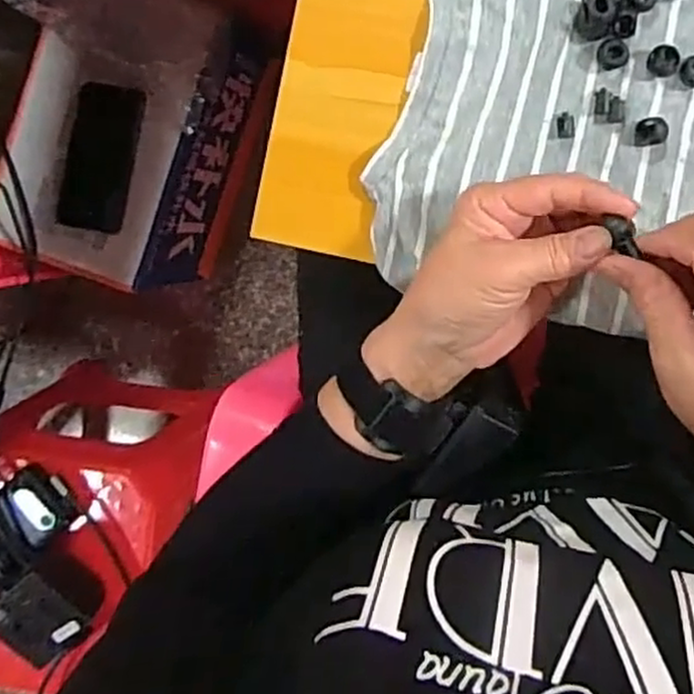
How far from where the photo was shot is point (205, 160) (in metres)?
0.859

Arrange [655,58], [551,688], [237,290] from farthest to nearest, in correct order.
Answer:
[237,290]
[655,58]
[551,688]

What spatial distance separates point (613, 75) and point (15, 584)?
713 millimetres

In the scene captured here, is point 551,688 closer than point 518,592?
Yes

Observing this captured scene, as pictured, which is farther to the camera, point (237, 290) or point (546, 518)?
point (237, 290)

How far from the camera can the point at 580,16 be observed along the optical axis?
14.53 inches

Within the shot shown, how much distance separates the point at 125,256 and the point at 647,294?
25.69 inches

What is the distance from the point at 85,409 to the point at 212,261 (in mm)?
283

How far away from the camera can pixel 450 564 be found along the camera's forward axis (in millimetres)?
314

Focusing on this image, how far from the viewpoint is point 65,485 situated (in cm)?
80.1

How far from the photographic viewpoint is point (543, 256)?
1.112 ft

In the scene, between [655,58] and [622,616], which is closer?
[622,616]

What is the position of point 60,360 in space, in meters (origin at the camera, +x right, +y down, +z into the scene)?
(-0.409, 0.010, 1.097)

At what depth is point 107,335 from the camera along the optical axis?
3.458 feet

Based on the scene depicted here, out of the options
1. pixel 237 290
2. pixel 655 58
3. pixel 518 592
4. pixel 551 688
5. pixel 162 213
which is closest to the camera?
pixel 551 688

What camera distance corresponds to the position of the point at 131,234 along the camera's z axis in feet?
2.733

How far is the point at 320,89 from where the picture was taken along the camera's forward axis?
0.415 metres

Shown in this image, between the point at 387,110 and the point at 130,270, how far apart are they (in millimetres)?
501

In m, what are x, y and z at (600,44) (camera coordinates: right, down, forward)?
(0.144, -0.172, 0.373)

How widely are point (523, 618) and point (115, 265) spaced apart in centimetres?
66.5

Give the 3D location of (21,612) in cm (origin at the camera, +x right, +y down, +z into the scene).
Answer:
(-30.4, 24.1, 76.8)

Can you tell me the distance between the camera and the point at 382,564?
315 mm

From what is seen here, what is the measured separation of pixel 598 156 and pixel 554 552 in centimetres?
21.0
